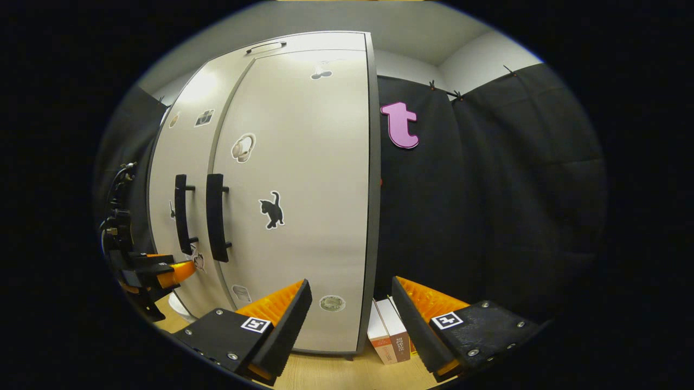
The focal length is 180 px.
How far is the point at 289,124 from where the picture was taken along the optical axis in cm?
23.2

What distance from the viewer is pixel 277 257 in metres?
0.23

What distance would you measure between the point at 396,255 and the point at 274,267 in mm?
587

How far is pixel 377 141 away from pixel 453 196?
0.68 m

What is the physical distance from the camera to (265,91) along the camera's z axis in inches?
8.87

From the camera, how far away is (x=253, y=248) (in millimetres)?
229

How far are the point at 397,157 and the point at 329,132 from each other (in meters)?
0.51

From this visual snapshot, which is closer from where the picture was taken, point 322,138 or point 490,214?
point 322,138

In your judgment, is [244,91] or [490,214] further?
[490,214]

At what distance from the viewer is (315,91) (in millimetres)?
236

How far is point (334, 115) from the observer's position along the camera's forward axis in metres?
0.24

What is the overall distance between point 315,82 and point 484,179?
878mm

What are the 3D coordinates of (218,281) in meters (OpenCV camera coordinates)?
(-0.246, 0.176, 0.222)

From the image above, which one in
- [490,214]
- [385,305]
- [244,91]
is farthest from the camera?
[490,214]

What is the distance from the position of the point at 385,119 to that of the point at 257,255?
2.368ft

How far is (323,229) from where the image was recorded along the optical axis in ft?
0.80

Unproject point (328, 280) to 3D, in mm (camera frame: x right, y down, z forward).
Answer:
(-30, 145, 246)

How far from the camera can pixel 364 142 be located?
24.8cm

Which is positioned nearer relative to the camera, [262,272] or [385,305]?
[262,272]

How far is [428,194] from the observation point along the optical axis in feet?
2.32

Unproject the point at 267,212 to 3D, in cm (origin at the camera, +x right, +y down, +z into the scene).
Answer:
(-11.6, 2.0, 23.0)

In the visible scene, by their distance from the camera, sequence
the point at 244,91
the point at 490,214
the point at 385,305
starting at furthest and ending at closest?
the point at 490,214 > the point at 385,305 > the point at 244,91

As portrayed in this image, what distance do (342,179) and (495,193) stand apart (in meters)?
0.81
